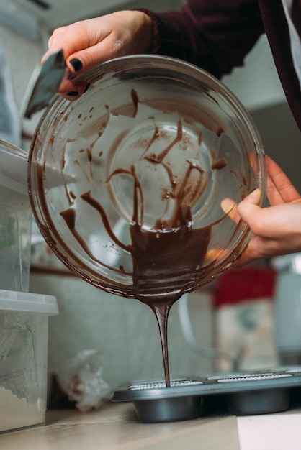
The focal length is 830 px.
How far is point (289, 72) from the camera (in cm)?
90.0
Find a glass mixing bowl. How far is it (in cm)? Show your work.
Location: (145, 176)
Endpoints: (115, 292), (176, 60)
Size in pixels = sqrt((176 - 115)^2 + (292 - 60)^2) = 240 px
Actual size ≈ 26.8 cm
Depth = focal length * actual size / size in pixels = 830 * 26.8 / 240 = 92.7 cm
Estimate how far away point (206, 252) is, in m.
0.895
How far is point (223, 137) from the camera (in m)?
0.924
